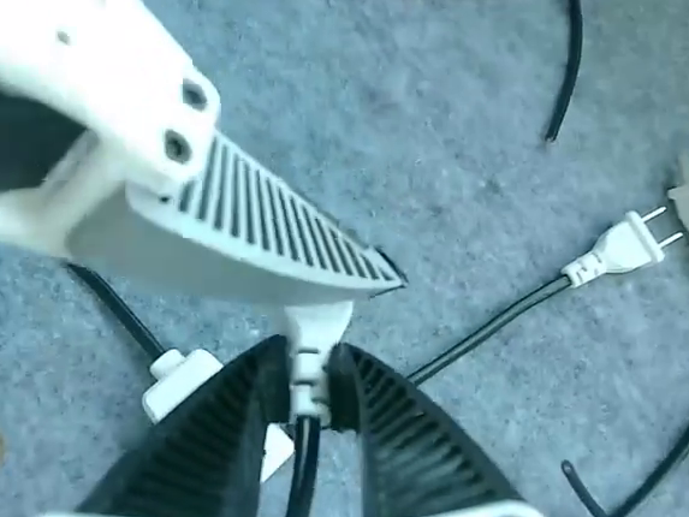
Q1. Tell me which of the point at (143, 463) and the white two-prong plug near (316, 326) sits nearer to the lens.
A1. the point at (143, 463)

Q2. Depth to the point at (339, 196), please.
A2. 0.221 m

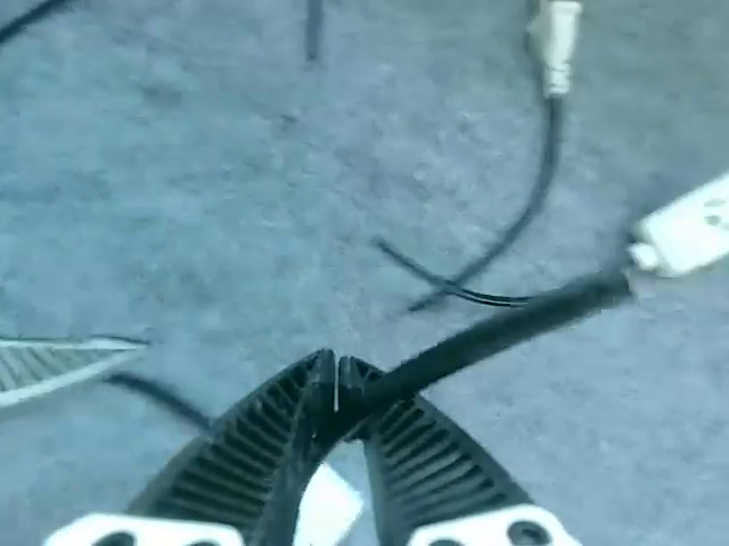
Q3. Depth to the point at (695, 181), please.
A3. 0.237 m

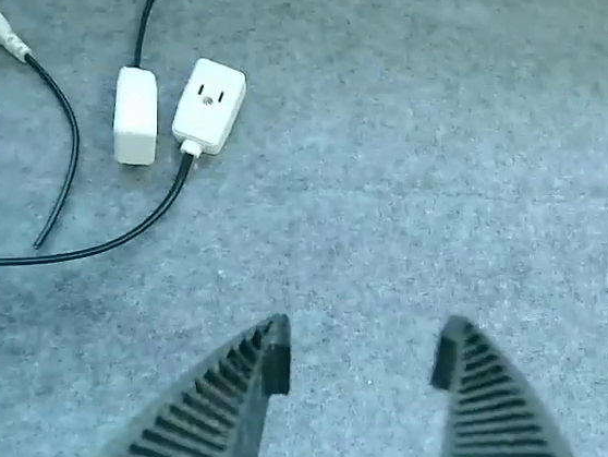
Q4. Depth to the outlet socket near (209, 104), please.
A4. 0.284 m

